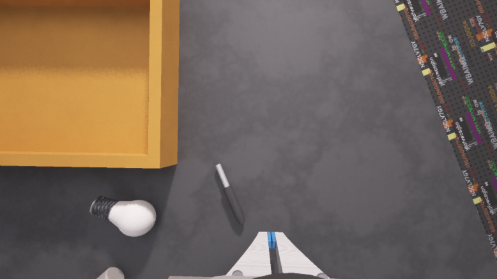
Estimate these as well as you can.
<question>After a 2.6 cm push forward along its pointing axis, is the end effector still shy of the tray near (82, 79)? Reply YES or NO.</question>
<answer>NO</answer>
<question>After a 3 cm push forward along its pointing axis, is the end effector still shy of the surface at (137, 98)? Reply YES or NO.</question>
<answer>NO</answer>
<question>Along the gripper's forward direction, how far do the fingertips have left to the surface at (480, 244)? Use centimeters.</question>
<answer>1.4 cm</answer>
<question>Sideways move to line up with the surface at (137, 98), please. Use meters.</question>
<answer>0.097 m left</answer>
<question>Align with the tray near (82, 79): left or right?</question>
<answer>left</answer>
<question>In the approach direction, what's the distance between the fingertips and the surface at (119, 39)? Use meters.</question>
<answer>0.012 m</answer>
